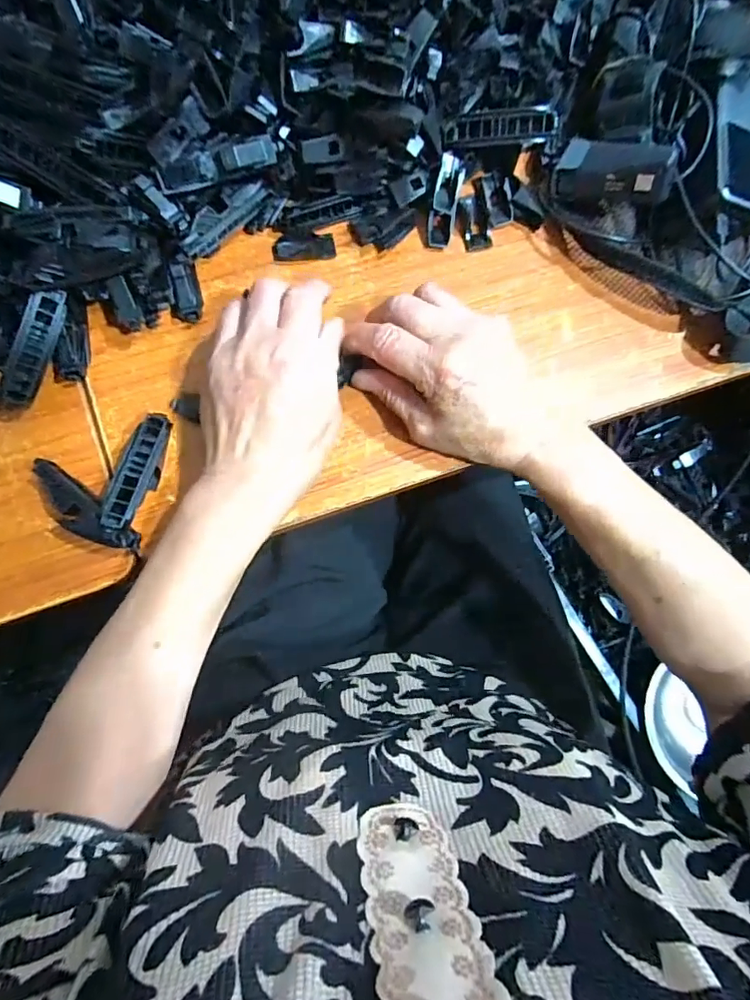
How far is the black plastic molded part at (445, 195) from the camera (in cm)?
35.7
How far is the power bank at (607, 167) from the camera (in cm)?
34.3
